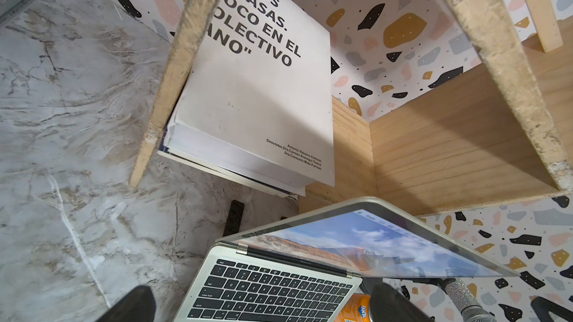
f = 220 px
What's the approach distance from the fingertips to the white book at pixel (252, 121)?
4.7 in
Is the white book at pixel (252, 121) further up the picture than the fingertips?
yes
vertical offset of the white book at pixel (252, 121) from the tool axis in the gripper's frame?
up by 1.6 in
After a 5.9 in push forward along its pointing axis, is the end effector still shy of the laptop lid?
no
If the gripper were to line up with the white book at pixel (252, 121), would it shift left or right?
left
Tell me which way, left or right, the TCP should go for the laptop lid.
right
